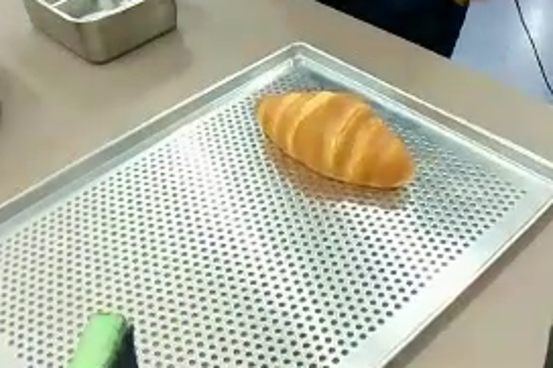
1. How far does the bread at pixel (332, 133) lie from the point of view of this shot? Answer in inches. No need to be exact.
21 inches
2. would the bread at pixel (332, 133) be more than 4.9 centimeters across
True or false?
true
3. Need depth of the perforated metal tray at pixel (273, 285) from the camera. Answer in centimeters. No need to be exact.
48 centimeters
